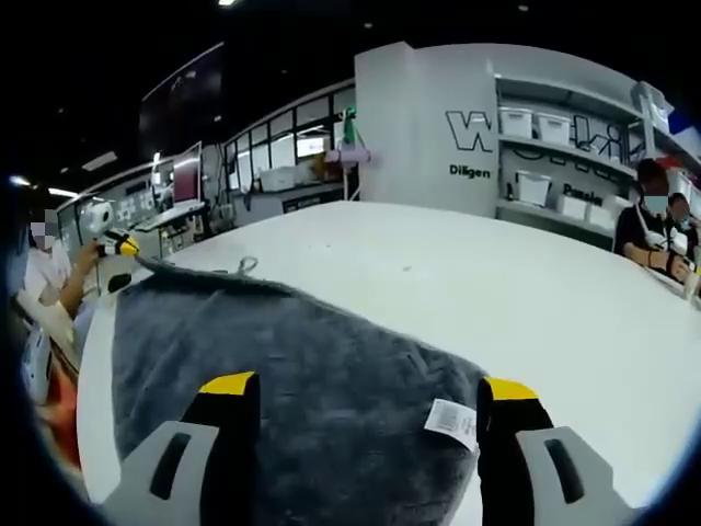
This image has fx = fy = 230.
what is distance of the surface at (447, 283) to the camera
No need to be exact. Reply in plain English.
I'd estimate 35 centimetres.
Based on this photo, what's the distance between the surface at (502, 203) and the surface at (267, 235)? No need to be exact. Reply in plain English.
The distance is about 176 centimetres.
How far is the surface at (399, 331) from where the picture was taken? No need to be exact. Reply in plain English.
Estimated at 26 centimetres.
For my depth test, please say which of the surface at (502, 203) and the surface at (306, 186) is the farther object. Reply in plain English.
That would be the surface at (306, 186).
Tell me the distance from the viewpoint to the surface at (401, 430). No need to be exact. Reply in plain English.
14 centimetres or so.
